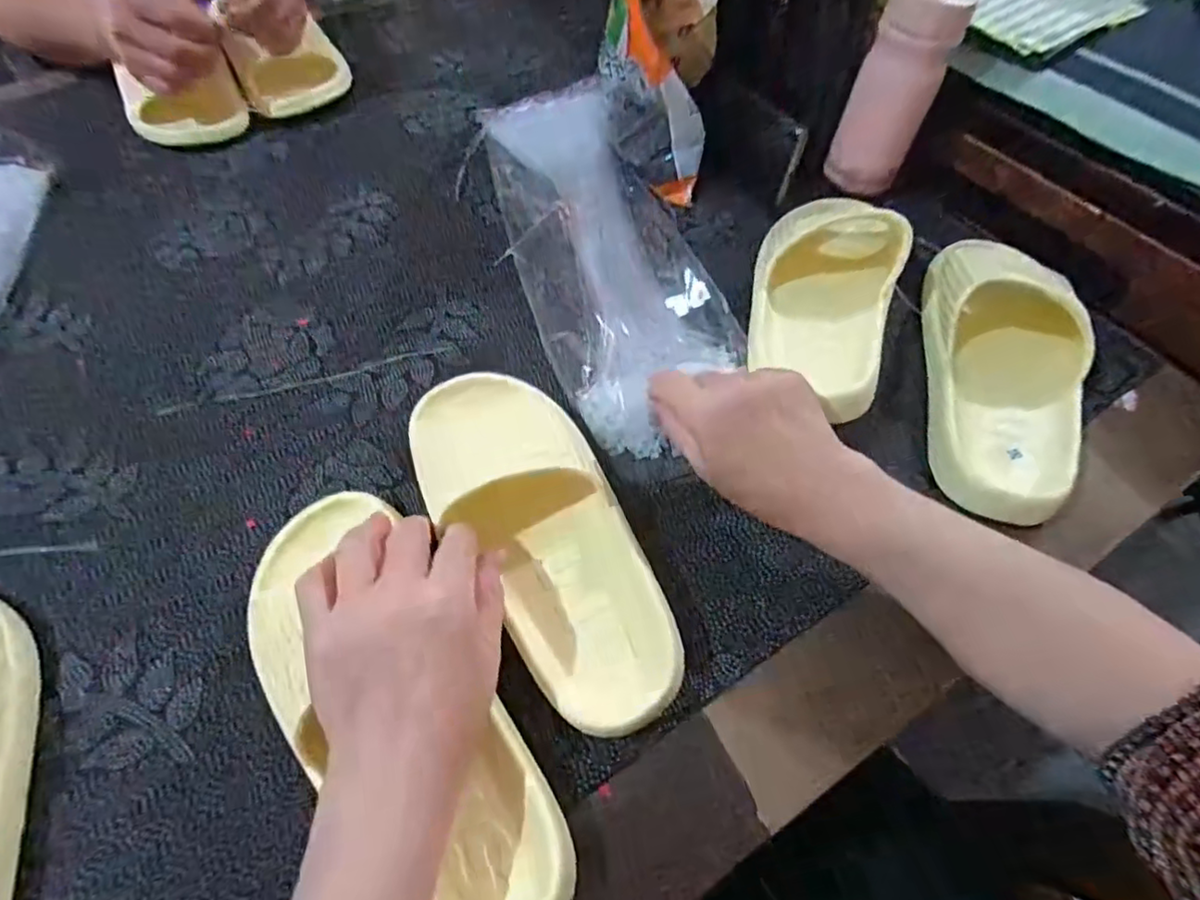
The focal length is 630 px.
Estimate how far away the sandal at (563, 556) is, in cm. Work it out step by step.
Opposite edges: (441, 382), (657, 718)
Actual size ≈ 22.7 cm
Size in pixels = √((657 - 441)² + (718 - 382)²) = 399 px
Distance = focal length · actual size / size in pixels = 630 · 22.7 / 399 = 35.8 cm
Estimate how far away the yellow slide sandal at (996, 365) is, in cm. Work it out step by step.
Opposite edges: (1007, 246), (1007, 525)
Actual size ≈ 19.4 cm
Size in pixels = 525 - 246 = 279 px
Distance = focal length · actual size / size in pixels = 630 · 19.4 / 279 = 43.8 cm
